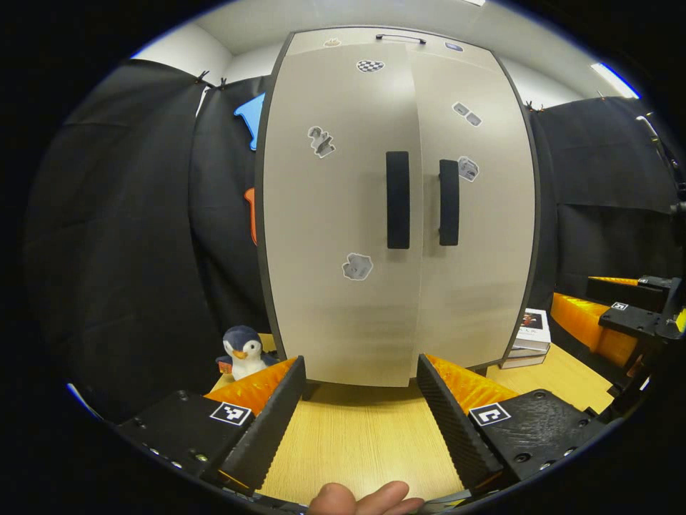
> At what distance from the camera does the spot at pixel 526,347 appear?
Close to 46.8 centimeters.
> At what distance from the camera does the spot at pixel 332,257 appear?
Close to 32.5 centimeters.
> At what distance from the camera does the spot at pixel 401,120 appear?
Close to 25.9 centimeters.
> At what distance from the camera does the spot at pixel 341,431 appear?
Close to 37.6 centimeters.
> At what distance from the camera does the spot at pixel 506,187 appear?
Close to 28.9 centimeters.
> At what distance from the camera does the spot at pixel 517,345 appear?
Close to 48.2 centimeters.
